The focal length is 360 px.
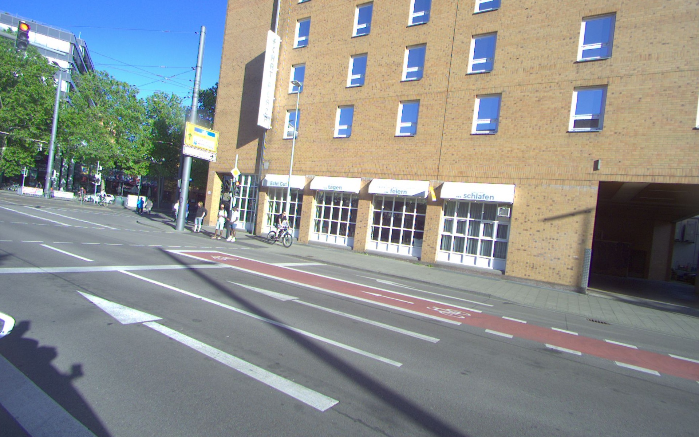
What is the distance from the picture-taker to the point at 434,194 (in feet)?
56.0

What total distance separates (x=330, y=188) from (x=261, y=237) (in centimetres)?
573

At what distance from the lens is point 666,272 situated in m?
25.8

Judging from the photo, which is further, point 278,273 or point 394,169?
point 394,169

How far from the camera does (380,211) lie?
19064 millimetres

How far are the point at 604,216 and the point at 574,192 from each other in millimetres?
16762

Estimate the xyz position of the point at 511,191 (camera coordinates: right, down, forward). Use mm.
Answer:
(6882, -1544, 15407)

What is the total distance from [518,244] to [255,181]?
54.2ft

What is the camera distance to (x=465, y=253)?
16715 mm

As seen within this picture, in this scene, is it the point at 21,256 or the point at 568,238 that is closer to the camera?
the point at 21,256

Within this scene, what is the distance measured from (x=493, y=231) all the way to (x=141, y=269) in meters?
13.7

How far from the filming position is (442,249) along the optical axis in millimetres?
17508

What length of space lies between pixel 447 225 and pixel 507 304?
7108mm

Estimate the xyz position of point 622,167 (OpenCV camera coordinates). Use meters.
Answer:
(10.32, -2.21, 13.65)

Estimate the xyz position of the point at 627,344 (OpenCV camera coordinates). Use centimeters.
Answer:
(558, 225, 724)

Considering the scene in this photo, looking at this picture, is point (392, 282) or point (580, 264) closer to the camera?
point (392, 282)

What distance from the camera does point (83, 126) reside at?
53.9m

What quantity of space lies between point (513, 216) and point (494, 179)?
1.76 metres

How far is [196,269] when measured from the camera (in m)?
9.26

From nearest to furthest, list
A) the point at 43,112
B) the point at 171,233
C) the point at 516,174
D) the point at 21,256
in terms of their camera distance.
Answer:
the point at 21,256, the point at 516,174, the point at 171,233, the point at 43,112

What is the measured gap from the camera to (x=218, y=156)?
25.9 metres

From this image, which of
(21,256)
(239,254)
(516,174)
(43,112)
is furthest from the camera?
(43,112)

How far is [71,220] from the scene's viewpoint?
18499mm
